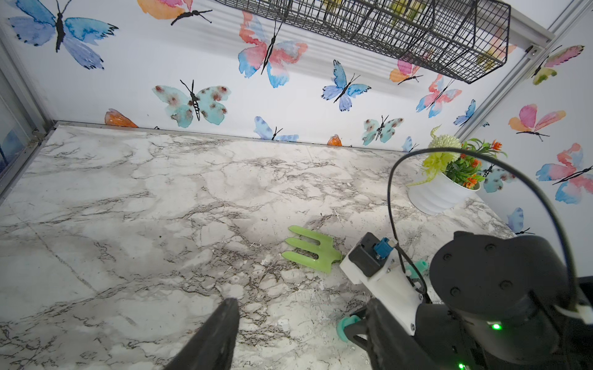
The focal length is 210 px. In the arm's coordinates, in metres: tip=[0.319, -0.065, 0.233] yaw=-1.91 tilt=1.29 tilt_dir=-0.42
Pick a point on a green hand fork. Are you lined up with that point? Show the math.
Green hand fork: at (328, 255)
Where the gripper would land if lowered straight down: below the picture
Error right in the picture ≈ 0.116 m
Error up in the picture ≈ 0.160 m
Picture right, in the arm's axes = (cos(yaw), sin(yaw)) = (cos(-1.91), sin(-1.91)) = (-0.333, -0.943)
Picture up, in the arm's axes = (-sin(yaw), cos(yaw)) = (0.943, -0.333)
Move = error right × picture right + error up × picture up = 0.116 × (-0.333, -0.943) + 0.160 × (0.943, -0.333) = (0.112, -0.163) m
New position = tip + move = (0.319, -0.065) + (0.112, -0.163) = (0.431, -0.228) m
Distance to move = √(0.112² + (-0.163)²) = 0.198 m
Lined up (within 0.02 m)? 0.198 ≥ 0.02, so no
